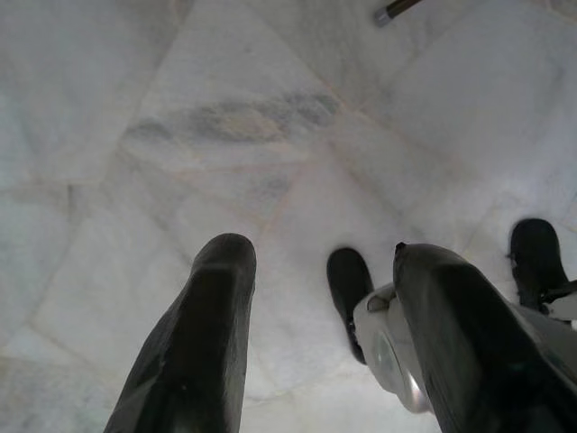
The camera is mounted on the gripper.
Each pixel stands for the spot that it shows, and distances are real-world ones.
How far is point (x=421, y=145) to point (x=306, y=87)?
roughly 225 millimeters
Next, the distance between point (x=370, y=121) and point (x=291, y=87).
roughly 151 millimeters
How far is point (x=90, y=365) to point (x=32, y=298)?
roughly 173 millimeters
I want to know how far point (x=32, y=298) is from the camera.
roughly 702 millimeters
Tell me the distance from the viewpoint to point (x=306, y=87).
roughly 650 millimeters
